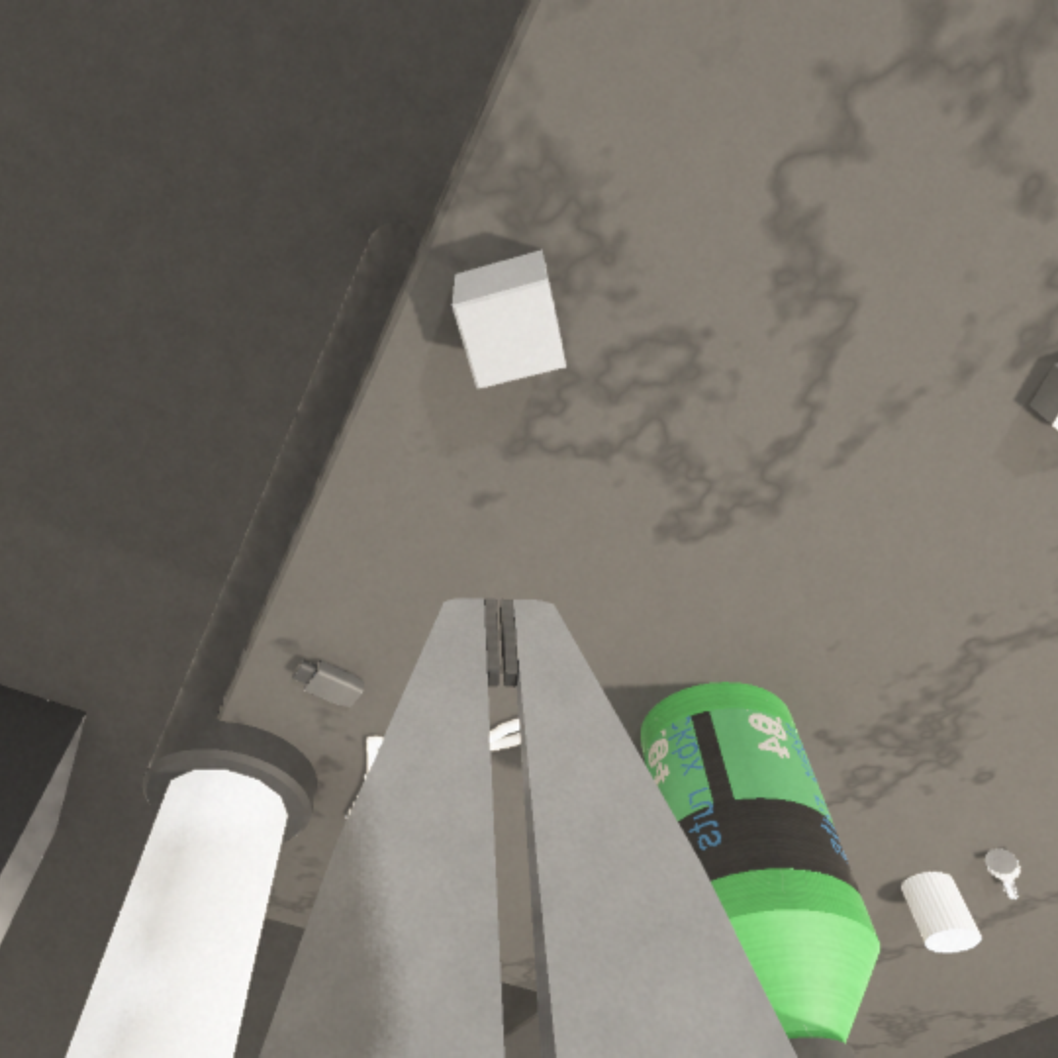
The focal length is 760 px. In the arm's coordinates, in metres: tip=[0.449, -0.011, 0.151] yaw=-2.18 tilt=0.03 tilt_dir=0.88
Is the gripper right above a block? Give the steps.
Block: pixel (508, 320)
Going straight down, the gripper lands at: (495, 362)
Error right in the image ≈ 0.003 m
Error up in the image ≈ 0.013 m
Image right, in the arm's axes = (cos(yaw), sin(yaw)) = (cos(-2.18), sin(-2.18)) = (-0.572, -0.820)
Image up, in the arm's axes = (-sin(yaw), cos(yaw)) = (0.820, -0.572)
Move = error right × image right + error up × image up = 0.003 × (-0.572, -0.820) + 0.013 × (0.820, -0.572) = (0.009, -0.010) m
Target = tip + move = (0.449, -0.011) + (0.009, -0.010) = (0.458, -0.021) m
Distance to move = √(0.009² + (-0.010)²) = 0.013 m
Lined up (within 0.02 m)? 0.013 < 0.02, so yes
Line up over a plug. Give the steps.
Plug: pixel (330, 682)
Going straight down, the gripper lands at: (495, 362)
Error right in the image ≈ -0.066 m
Error up in the image ≈ -0.171 m
Image right, in the arm's axes = (cos(yaw), sin(yaw)) = (cos(-2.18), sin(-2.18)) = (-0.572, -0.820)
Image up, in the arm's axes = (-sin(yaw), cos(yaw)) = (0.820, -0.572)
Move = error right × image right + error up × image up = -0.066 × (-0.572, -0.820) + (-0.171) × (0.820, -0.572) = (-0.102, 0.152) m
Target = tip + move = (0.449, -0.011) + (-0.102, 0.152) = (0.347, 0.141) m
Distance to move = √((-0.102)² + 0.152²) = 0.183 m
Already lined up (within 0.02 m)? 0.183 ≥ 0.02, so no
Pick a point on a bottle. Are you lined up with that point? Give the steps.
Bottle: pixel (767, 853)
Going straight down, the gripper lands at: (495, 362)
Error right in the image ≈ 0.110 m
Error up in the image ≈ -0.166 m
Image right, in the arm's axes = (cos(yaw), sin(yaw)) = (cos(-2.18), sin(-2.18)) = (-0.572, -0.820)
Image up, in the arm's axes = (-sin(yaw), cos(yaw)) = (0.820, -0.572)
Move = error right × image right + error up × image up = 0.110 × (-0.572, -0.820) + (-0.166) × (0.820, -0.572) = (-0.199, 0.005) m
Target = tip + move = (0.449, -0.011) + (-0.199, 0.005) = (0.250, -0.006) m
Distance to move = √((-0.199)² + 0.005²) = 0.199 m
Lined up (within 0.02 m)? 0.199 ≥ 0.02, so no
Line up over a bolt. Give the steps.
Bolt: pixel (1004, 868)
Going straight down, the gripper lands at: (495, 362)
Error right in the image ≈ 0.285 m
Error up in the image ≈ -0.286 m
Image right, in the arm's axes = (cos(yaw), sin(yaw)) = (cos(-2.18), sin(-2.18)) = (-0.572, -0.820)
Image up, in the arm's axes = (-sin(yaw), cos(yaw)) = (0.820, -0.572)
Move = error right × image right + error up × image up = 0.285 × (-0.572, -0.820) + (-0.286) × (0.820, -0.572) = (-0.398, -0.070) m
Target = tip + move = (0.449, -0.011) + (-0.398, -0.070) = (0.051, -0.081) m
Distance to move = √((-0.398)² + (-0.070)²) = 0.404 m
Already lined up (within 0.02 m)? 0.404 ≥ 0.02, so no
